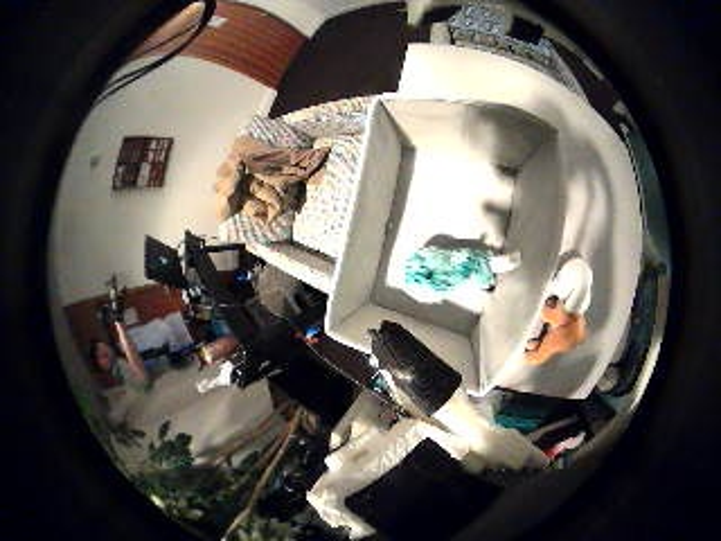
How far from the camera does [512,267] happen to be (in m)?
0.184

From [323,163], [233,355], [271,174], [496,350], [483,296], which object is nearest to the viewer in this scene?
[496,350]

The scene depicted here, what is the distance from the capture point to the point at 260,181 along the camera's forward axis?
2.078ft

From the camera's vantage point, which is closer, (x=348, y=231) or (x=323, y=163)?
(x=348, y=231)

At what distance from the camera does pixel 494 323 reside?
0.191m

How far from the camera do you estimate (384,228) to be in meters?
0.304

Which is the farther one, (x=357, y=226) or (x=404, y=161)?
(x=404, y=161)

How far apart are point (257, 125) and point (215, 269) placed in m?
0.779

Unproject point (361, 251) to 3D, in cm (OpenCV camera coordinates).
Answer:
(0.6, -2.1, 24.3)

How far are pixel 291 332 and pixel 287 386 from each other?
0.787 meters

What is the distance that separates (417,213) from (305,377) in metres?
1.542

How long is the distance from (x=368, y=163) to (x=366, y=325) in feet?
0.752

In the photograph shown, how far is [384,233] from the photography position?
310 mm

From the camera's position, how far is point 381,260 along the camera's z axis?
13.15 inches

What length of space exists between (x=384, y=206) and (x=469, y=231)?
155 mm

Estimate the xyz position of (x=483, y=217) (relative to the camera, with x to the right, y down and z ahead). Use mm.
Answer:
(216, -84, 244)

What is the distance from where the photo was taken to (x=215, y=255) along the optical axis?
5.562 ft

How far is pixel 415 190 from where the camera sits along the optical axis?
11.41 inches

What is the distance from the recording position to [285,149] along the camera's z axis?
658mm

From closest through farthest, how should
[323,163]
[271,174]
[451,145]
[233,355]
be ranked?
[451,145] < [233,355] < [271,174] < [323,163]

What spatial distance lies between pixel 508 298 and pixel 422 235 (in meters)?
0.176

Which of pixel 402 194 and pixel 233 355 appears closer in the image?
pixel 402 194

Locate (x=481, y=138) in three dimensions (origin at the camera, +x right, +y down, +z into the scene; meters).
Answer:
(0.175, -0.181, 0.167)
